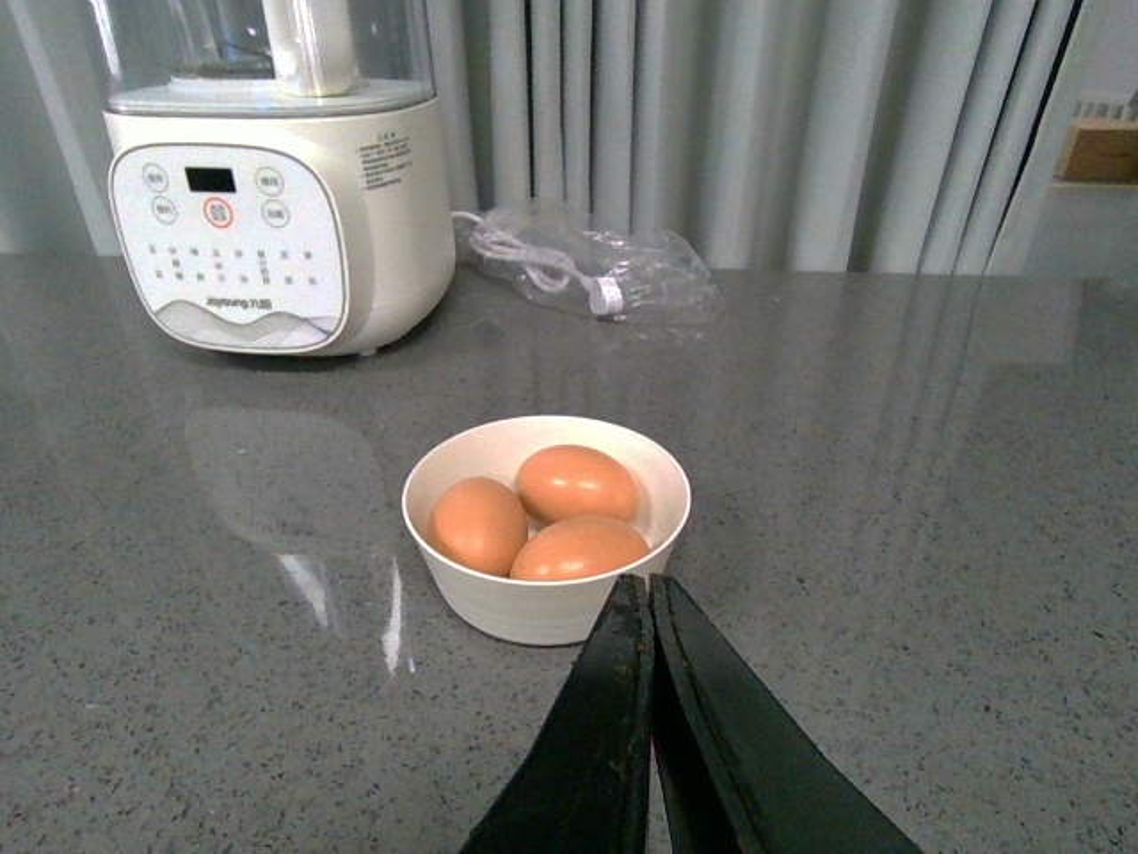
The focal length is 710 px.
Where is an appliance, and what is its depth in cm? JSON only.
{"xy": [278, 178], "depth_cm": 41.5}
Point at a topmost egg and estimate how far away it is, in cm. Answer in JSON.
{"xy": [566, 481], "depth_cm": 31.7}
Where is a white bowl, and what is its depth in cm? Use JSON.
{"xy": [523, 612], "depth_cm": 26.0}
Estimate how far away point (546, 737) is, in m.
0.07
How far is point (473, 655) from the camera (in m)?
0.28
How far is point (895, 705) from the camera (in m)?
0.26
